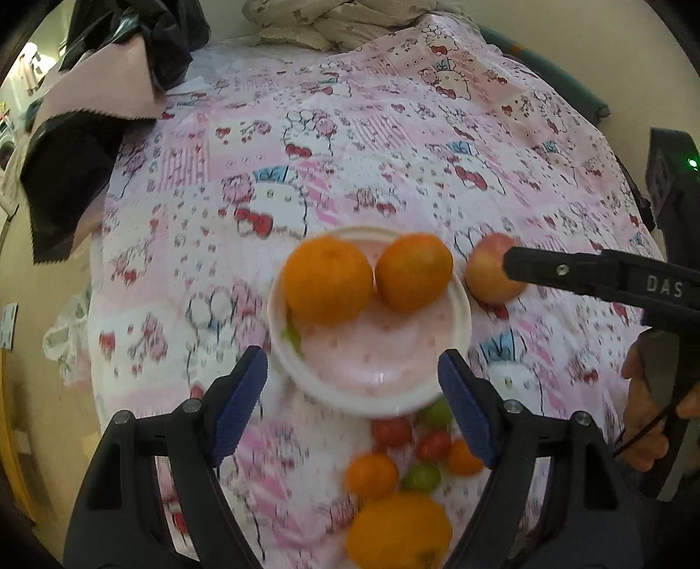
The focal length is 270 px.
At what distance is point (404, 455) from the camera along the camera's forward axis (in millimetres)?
208

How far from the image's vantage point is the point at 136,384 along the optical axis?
0.190 meters

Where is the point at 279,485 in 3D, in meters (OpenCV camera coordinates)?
(-0.062, 0.176, 0.176)

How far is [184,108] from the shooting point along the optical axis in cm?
38.5

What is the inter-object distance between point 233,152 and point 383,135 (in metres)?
0.247

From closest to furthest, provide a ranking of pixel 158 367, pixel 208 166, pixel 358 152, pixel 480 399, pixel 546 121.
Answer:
pixel 480 399
pixel 158 367
pixel 208 166
pixel 358 152
pixel 546 121

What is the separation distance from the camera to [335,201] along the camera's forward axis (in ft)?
1.096

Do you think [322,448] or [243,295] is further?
[243,295]

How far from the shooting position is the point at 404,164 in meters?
0.384

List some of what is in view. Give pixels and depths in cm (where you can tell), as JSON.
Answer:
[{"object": "bedspread", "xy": [350, 153], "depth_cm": 38.3}, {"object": "pink bowl", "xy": [455, 324], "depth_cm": 26.2}, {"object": "crumpled blanket", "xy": [332, 22]}, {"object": "red-yellow apple", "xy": [489, 280], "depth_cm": 26.3}, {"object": "bigger orange", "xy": [398, 531]}]

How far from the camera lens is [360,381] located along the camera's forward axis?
9.29 inches

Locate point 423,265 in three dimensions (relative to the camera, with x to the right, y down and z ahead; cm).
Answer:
(6.3, -1.3, 23.1)

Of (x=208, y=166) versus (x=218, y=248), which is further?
(x=208, y=166)

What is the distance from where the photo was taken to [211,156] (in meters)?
0.342

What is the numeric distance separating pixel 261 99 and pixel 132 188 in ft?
0.996

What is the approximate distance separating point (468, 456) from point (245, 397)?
0.665 ft

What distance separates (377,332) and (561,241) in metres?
0.349

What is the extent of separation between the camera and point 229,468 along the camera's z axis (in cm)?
17.2
